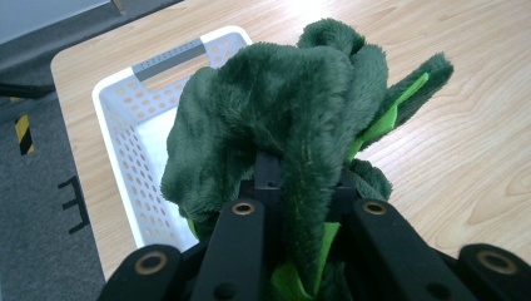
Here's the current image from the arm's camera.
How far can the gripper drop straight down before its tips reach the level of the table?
The tips are 186 mm up.
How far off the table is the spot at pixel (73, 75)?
Its height is 0 mm.
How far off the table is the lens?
It's 294 mm up.
